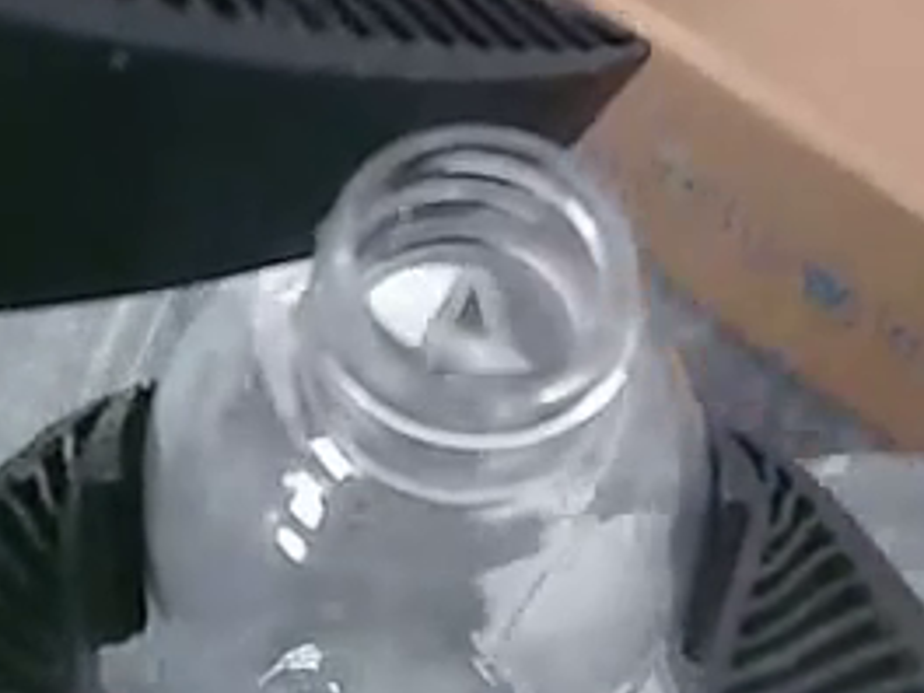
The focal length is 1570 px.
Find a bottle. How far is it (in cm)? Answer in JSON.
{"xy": [421, 446], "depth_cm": 10.7}
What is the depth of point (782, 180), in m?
0.228
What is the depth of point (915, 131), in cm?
29.0
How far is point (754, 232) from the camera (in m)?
0.242
